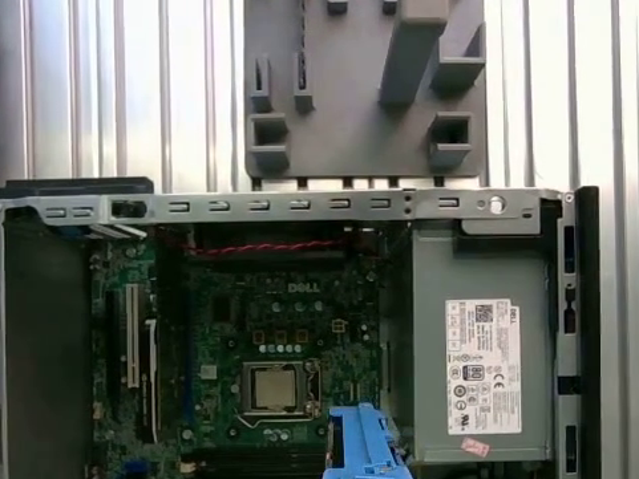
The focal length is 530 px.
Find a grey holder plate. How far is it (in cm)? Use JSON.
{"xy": [324, 117], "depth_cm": 45.1}
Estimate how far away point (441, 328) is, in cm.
30.2
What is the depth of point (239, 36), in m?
0.455
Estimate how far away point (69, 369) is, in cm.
40.2
